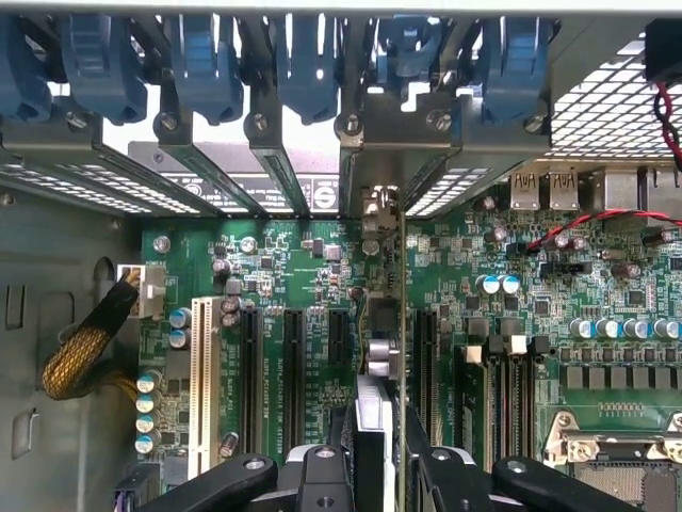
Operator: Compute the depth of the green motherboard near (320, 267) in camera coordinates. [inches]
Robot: 8.0 inches
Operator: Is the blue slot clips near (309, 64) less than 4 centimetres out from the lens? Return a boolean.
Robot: false
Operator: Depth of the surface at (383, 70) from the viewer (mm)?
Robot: 90 millimetres
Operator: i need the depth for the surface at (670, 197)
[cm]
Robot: 17.5 centimetres
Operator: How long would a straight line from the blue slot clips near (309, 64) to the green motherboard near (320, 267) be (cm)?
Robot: 13.0 centimetres
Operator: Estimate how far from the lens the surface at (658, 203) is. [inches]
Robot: 6.9 inches
